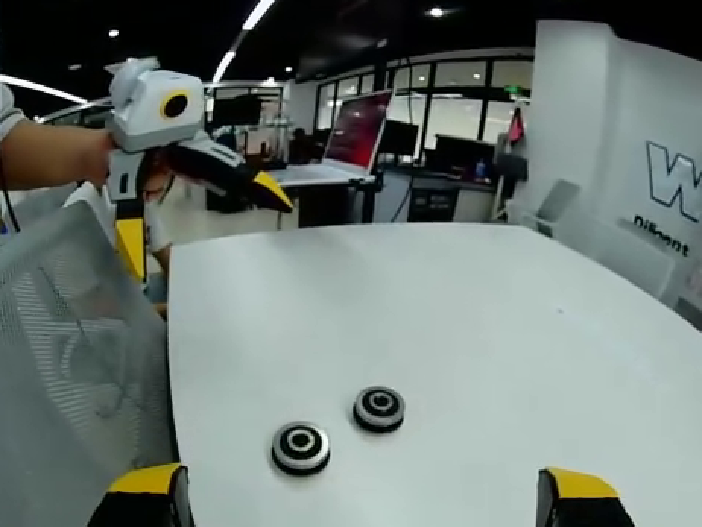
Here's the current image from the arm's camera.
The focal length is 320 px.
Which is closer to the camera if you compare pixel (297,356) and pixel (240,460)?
pixel (240,460)
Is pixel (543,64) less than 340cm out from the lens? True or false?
True
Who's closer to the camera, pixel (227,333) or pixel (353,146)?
pixel (227,333)
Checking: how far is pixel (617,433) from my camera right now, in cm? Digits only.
22.7
